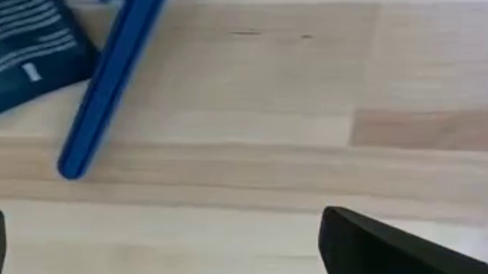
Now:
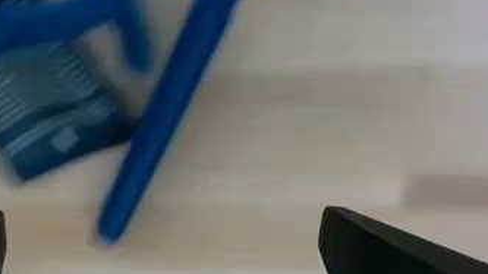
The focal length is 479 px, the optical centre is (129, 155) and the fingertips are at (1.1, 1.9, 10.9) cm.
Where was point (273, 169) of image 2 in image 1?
[228, 107]
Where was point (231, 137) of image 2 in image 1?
[186, 75]
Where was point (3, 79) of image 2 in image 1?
out of view
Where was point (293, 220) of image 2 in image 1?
[248, 159]
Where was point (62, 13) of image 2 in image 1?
out of view
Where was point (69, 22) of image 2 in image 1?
out of view
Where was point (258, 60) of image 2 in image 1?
out of view
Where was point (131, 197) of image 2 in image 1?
[89, 137]
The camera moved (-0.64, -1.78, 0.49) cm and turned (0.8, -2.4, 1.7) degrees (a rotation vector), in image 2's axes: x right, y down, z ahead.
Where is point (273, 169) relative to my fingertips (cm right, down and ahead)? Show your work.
Same point in image 1: (228, 107)
Lens distortion: small
With the camera's turn undone = (228, 107) rotated by (-0.8, 2.4, -1.7) degrees = (248, 110)
Disparity in y = 110 - 169 = -59 px
Pixels from centre = 110 - 155 = -45 px
Depth = (focal length · move down - pixels from centre · move ahead) / disparity = (479 · (-1.78) - (-45) · 0.49) / (-59) = (-852.62 - (-22.05)) / (-59) = -830.57 / (-59) = 14.1 cm
Right of the camera = (x - centre x) · depth / focal length = (273 - 129) · 14.1 / 479 = 4.2 cm
Down from the camera = (y - centre y) · depth / focal length = (169 - 155) · 14.1 / 479 = 0.4 cm
From the fingertips = (right, down, depth) - fingertips = (4.2, 0.4, 14.1) - (1.1, 1.9, 10.9) = (3.1, -1.5, 3.2) cm
Is that point where the fingertips would close? no
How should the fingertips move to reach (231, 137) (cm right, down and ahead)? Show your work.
Same point in image 1: (186, 75)
Lens distortion: small
With the camera's turn undone = (186, 75) rotated by (-0.8, 2.4, -1.7) degrees = (204, 79)
Disparity in y = 79 - 137 = -58 px
Pixels from centre = 79 - 155 = -76 px
Depth = (focal length · move down - pixels from centre · move ahead) / disparity = (479 · (-1.78) - (-76) · 0.49) / (-58) = (-852.62 - (-37.24)) / (-58) = -815.38 / (-58) = 14.1 cm
Right of the camera = (x - centre x) · depth / focal length = (231 - 129) · 14.1 / 479 = 3.0 cm
Down from the camera = (y - centre y) · depth / focal length = (137 - 155) · 14.1 / 479 = -0.5 cm
From the fingertips = (right, down, depth) - fingertips = (3.0, -0.5, 14.1) - (1.1, 1.9, 10.9) = (1.9, -2.4, 3.2) cm
Is that point where the fingertips would close? no
